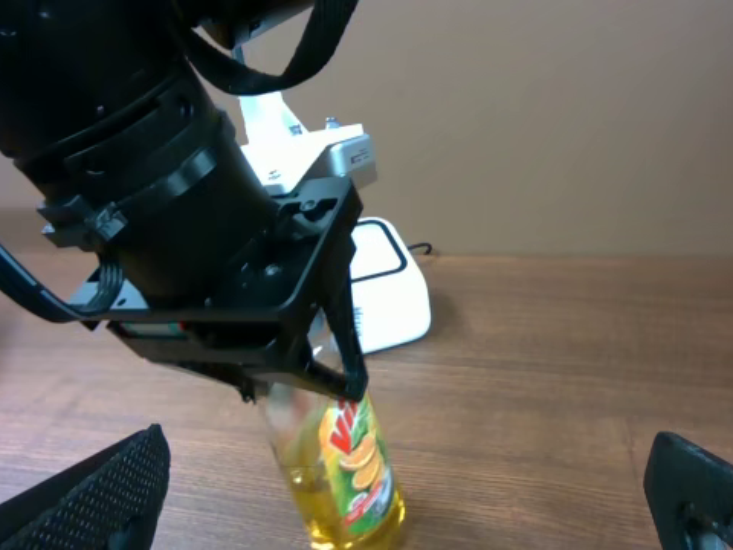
Q: distance between point <483, 31> and point <593, 152> in millimetres? Answer in JSON. -> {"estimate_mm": 176}
Quick one: point <593, 152> or point <287, 452>, which is farther out from the camera? Answer in JSON. -> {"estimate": "point <593, 152>"}
distance camera point <568, 158>
In millimetres, please. Answer in JSON. -> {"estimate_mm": 537}
camera to point <298, 184> distance pls
In millimetres, please. Answer in JSON. -> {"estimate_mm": 192}
